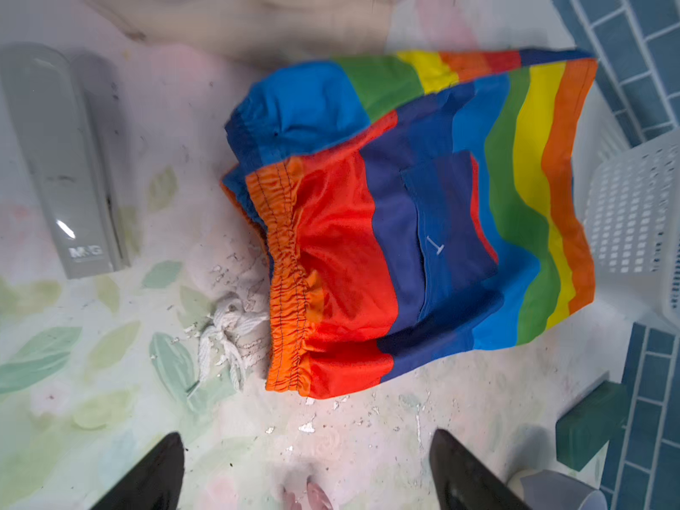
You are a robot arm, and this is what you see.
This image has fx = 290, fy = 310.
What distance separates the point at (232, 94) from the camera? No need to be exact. 209 millimeters
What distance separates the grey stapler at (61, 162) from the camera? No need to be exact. 123 millimeters
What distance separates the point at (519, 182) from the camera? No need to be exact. 359 millimeters
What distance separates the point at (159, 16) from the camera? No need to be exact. 172 millimeters
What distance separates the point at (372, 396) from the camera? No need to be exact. 289 millimeters
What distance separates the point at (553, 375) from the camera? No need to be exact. 508 millimeters
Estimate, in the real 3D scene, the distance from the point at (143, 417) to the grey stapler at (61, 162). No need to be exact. 153 millimeters
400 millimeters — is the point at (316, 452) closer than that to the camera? yes
